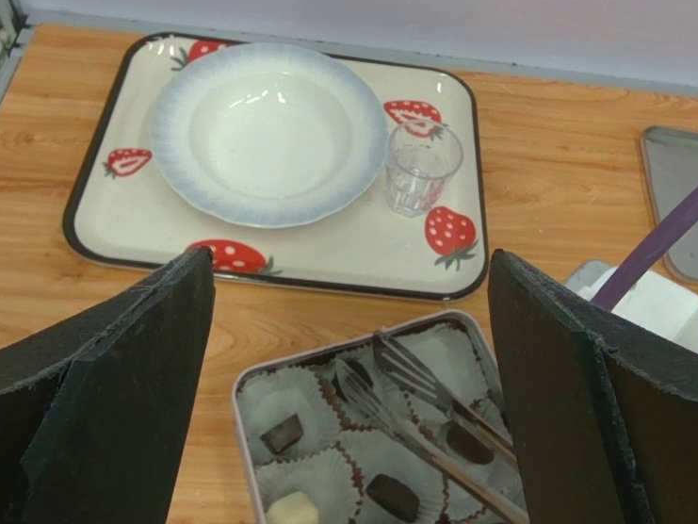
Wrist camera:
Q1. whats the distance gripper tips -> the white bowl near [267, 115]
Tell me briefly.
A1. Looks like 449 mm.

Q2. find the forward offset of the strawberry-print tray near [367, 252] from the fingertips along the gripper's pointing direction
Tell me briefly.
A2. About 218 mm.

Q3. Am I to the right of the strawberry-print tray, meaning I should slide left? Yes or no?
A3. no

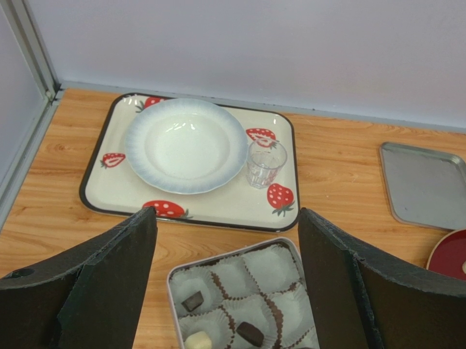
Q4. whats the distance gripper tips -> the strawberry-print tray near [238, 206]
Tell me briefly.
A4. Looks like 379 mm.

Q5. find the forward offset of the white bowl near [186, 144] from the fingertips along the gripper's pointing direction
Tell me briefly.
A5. About 328 mm.

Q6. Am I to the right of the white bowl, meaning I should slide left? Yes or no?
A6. yes

